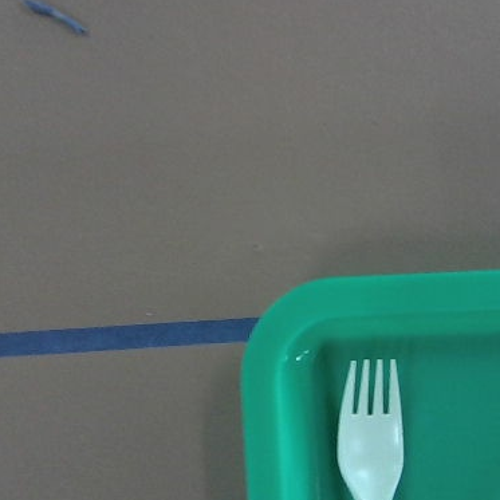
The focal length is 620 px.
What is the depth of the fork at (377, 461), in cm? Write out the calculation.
Real size ≈ 2.5 cm
Edges: (338, 461), (402, 461)
Size in pixels = 402 - 338 = 64 px
Depth = focal length · real size / size in pixels = 620 · 2.5 / 64 = 24.2 cm
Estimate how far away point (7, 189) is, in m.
0.263
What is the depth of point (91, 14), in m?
0.266
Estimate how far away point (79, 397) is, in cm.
25.8
